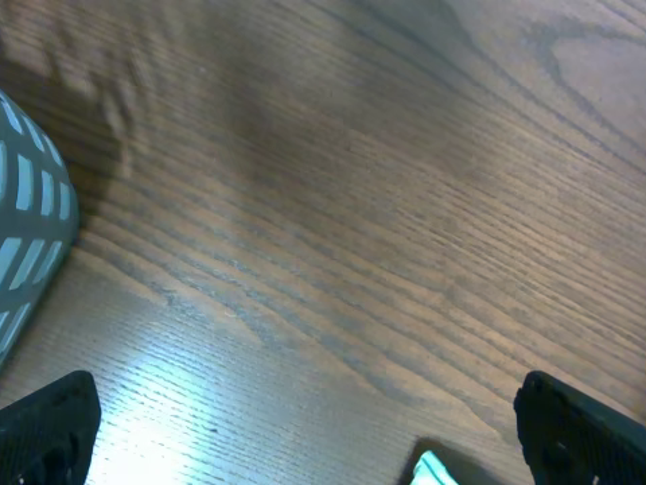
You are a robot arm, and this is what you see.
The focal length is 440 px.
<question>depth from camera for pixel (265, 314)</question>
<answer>About 25.5cm</answer>
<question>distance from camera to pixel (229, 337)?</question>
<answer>About 25.1cm</answer>
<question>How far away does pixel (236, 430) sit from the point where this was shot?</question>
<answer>About 25.0cm</answer>
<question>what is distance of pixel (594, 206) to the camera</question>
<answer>About 29.3cm</answer>
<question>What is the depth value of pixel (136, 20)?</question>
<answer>About 25.0cm</answer>
